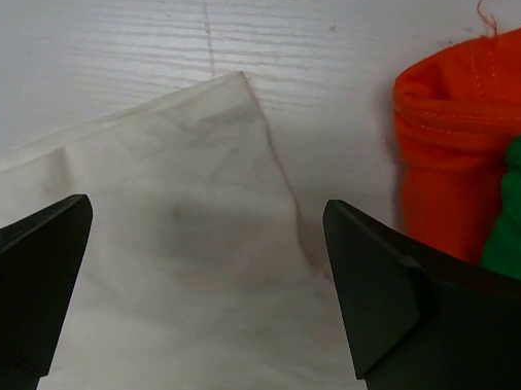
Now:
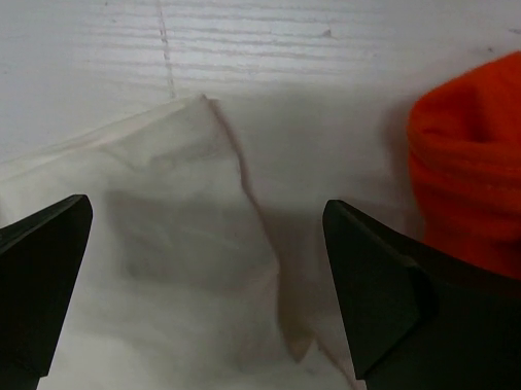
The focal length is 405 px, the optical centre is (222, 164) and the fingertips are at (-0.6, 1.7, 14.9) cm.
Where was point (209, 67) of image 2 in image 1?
[242, 52]
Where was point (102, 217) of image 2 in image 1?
[154, 170]
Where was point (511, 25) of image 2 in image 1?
[464, 25]
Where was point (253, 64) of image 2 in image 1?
[277, 50]
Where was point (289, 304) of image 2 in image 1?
[302, 238]
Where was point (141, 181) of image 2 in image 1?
[188, 138]
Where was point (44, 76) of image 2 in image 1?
[110, 58]
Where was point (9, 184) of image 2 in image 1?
[78, 145]
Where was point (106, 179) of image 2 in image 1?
[159, 139]
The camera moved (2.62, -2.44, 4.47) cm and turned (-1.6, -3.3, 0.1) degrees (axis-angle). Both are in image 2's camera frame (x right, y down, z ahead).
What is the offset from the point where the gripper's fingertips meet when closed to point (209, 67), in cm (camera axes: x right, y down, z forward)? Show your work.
In image 1: (242, 52)
Lens distortion: small
With the camera's turn undone = (242, 52) rotated by (1.6, 3.3, -0.1) degrees = (266, 39)
Shift in x = 266 - 209 = 57 px
Pixels from centre = 266 - 222 = 44 px
Depth = (focal length × move right - pixels from centre × move ahead) / shift = (405 × 2.62 - 44 × 4.47) / 57 = (1061.1 - 196.68) / 57 = 864.42 / 57 = 15.2 cm
Right of the camera = (x - centre x) × depth / focal length = (209 - 222) × 15.2 / 405 = -0.5 cm
Down from the camera = (y - centre y) × depth / focal length = (67 - 164) × 15.2 / 405 = -3.6 cm
Offset = (right, down, depth) - fingertips = (-0.5, -3.6, 15.2) - (-0.6, 1.7, 14.9) = (0.1, -5.3, 0.3) cm
Between the fingers? no
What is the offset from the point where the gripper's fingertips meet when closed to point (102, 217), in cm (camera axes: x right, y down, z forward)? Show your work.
In image 1: (154, 170)
Lens distortion: small
With the camera's turn undone = (154, 170) rotated by (1.6, 3.3, -0.1) degrees = (178, 159)
Shift in x = 178 - 102 = 76 px
Pixels from centre = 178 - 222 = -44 px
Depth = (focal length × move right - pixels from centre × move ahead) / shift = (405 × 2.62 - (-44) × 4.47) / 76 = (1061.1 - (-196.68)) / 76 = 1257.78 / 76 = 16.5 cm
Right of the camera = (x - centre x) × depth / focal length = (102 - 222) × 16.5 / 405 = -4.9 cm
Down from the camera = (y - centre y) × depth / focal length = (217 - 164) × 16.5 / 405 = 2.2 cm
Offset = (right, down, depth) - fingertips = (-4.9, 2.2, 16.5) - (-0.6, 1.7, 14.9) = (-4.3, 0.5, 1.6) cm
Between the fingers? maybe
